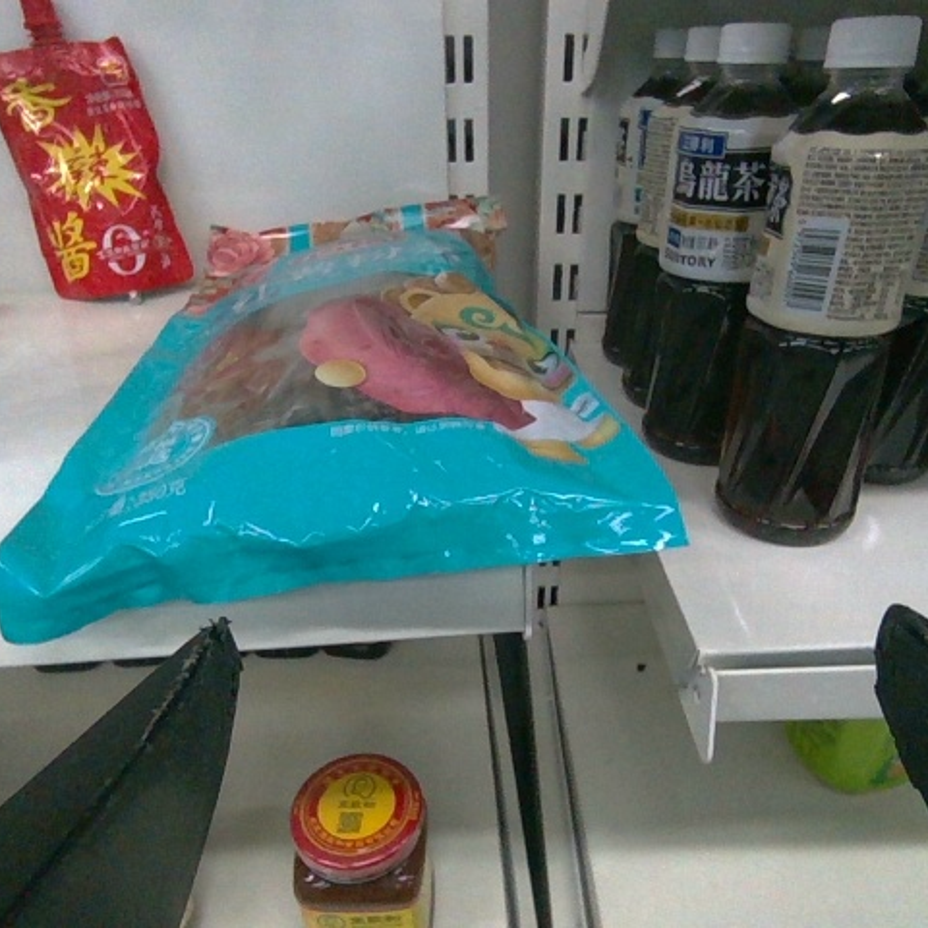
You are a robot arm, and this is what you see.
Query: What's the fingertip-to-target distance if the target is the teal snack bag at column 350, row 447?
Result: roughly 16.7 centimetres
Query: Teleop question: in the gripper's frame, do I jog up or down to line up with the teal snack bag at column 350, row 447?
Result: down
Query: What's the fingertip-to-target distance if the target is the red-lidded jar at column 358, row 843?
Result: roughly 34.6 centimetres
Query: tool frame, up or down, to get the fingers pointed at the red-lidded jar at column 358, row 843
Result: down
